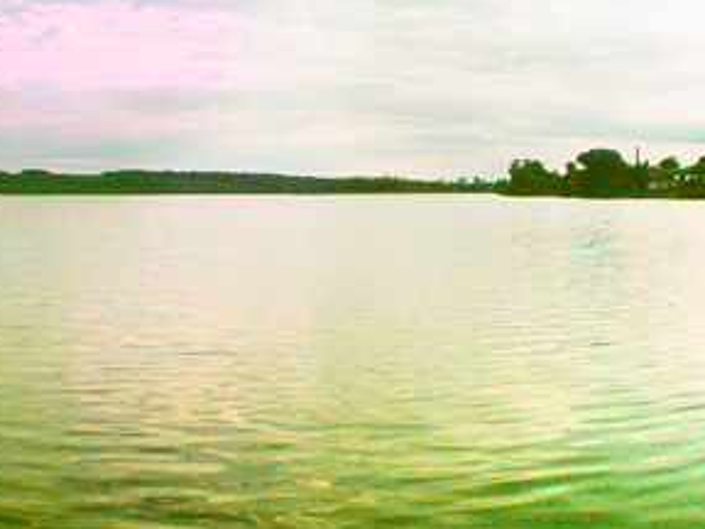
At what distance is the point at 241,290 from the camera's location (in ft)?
96.2

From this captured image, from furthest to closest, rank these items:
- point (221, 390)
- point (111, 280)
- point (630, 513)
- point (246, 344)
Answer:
1. point (111, 280)
2. point (246, 344)
3. point (221, 390)
4. point (630, 513)

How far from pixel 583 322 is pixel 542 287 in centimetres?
749

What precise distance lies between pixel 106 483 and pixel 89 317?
13795 mm

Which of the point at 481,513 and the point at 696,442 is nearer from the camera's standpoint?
the point at 481,513

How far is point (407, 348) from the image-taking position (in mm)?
18209

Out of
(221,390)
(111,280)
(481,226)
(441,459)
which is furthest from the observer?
(481,226)

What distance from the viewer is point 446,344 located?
18673mm

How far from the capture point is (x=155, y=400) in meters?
13.9

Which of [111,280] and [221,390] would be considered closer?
[221,390]

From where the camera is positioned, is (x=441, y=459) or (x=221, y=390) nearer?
(x=441, y=459)

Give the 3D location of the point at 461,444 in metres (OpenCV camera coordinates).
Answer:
(1.37, 2.25, 11.22)

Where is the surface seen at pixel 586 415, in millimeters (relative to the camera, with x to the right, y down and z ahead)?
(3293, 2118, 12481)

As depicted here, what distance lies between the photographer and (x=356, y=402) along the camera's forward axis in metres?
13.6

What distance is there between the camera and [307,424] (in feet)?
40.7

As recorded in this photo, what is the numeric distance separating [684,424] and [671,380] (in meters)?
2.95

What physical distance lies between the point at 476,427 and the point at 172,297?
16591mm

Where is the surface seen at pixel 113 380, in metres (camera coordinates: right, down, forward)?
(-3.91, 1.93, 15.31)

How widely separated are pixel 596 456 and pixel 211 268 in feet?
92.2

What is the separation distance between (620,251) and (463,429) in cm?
3472

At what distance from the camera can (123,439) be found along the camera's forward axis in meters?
11.6

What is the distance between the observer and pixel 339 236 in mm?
62727

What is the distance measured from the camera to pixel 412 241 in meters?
55.4
